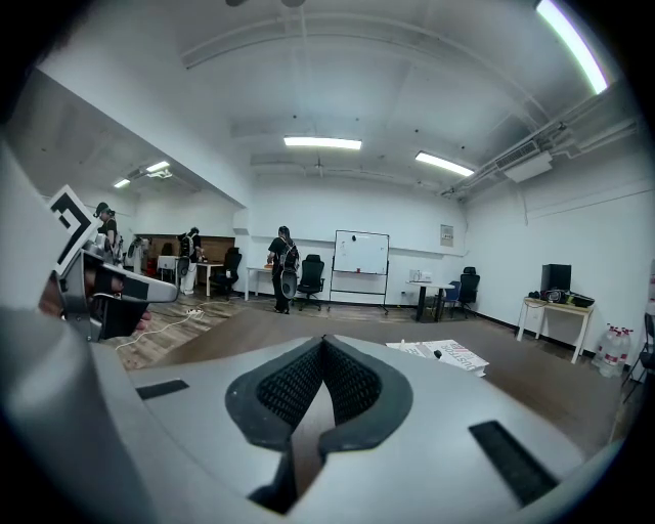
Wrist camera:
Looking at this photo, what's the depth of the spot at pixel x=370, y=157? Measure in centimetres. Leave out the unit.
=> 289.0
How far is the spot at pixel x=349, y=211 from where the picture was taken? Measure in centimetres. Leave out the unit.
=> 344.6
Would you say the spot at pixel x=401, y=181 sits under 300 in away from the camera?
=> Yes.
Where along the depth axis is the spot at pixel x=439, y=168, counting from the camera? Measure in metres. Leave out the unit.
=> 2.720
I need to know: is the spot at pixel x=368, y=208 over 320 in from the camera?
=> No.
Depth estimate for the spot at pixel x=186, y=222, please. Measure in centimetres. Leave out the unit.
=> 352.0
